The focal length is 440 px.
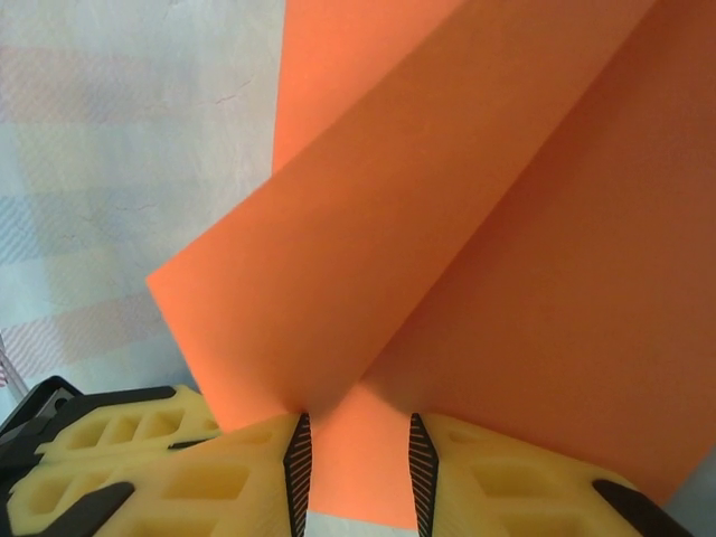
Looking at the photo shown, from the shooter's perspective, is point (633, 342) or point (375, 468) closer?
point (633, 342)

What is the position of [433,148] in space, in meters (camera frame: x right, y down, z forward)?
(0.014, -0.021, 0.074)

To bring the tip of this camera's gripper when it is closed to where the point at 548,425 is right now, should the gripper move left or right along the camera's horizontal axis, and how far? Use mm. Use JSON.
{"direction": "right", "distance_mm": 32}

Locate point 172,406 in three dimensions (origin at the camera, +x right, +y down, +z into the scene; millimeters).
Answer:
(-55, 41, 133)

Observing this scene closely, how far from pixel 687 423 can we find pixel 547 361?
0.019 m

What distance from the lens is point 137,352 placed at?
21.1cm

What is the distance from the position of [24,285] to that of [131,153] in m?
0.282

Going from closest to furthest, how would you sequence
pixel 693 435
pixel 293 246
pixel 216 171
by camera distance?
pixel 693 435 → pixel 293 246 → pixel 216 171

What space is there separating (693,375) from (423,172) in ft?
0.161

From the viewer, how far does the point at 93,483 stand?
11.3 cm

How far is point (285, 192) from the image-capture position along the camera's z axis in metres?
0.093

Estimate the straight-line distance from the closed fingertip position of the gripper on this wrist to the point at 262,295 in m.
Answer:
0.037

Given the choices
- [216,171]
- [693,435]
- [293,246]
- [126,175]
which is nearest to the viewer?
[693,435]

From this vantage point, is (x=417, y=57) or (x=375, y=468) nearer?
(x=417, y=57)

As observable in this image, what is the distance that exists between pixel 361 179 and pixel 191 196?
0.254ft

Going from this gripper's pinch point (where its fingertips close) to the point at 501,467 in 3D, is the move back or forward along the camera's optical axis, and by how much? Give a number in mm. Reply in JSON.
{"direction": "back", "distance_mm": 23}

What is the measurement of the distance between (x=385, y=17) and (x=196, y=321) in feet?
0.267

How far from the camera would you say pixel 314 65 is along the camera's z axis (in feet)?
0.285

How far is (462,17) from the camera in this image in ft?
0.217

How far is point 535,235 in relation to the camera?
6.8 centimetres

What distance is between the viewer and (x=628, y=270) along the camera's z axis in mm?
60

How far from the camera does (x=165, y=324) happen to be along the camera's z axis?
0.589ft

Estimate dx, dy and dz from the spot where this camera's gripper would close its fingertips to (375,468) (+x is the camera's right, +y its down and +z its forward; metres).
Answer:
(0.004, 0.013, 0.012)

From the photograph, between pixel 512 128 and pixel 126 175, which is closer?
pixel 512 128

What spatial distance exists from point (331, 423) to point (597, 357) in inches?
2.57

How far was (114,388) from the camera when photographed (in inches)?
10.04

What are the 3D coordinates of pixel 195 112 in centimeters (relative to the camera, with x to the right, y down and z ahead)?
(-4.6, -4.6, 12.6)
